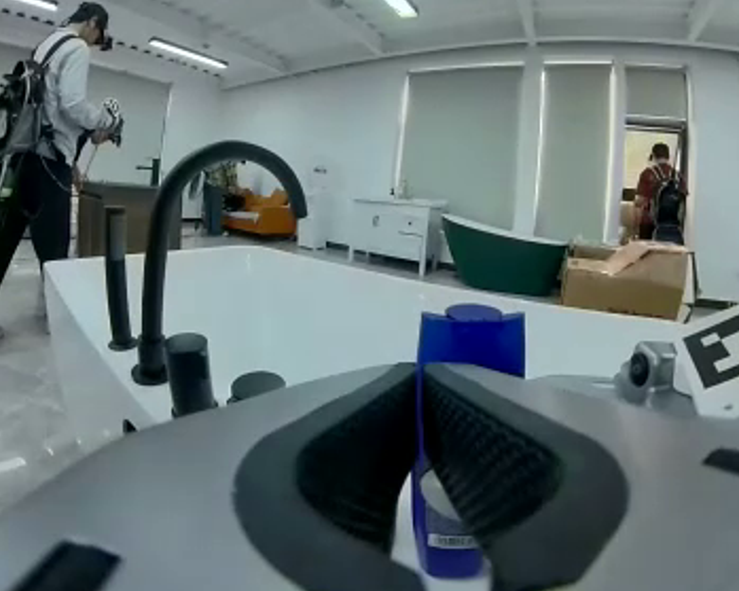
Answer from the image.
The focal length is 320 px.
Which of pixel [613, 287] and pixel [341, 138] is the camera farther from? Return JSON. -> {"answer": "pixel [341, 138]"}
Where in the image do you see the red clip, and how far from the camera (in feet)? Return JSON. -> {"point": null, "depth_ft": null}
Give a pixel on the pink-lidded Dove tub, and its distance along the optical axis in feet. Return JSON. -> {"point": null, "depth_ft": null}
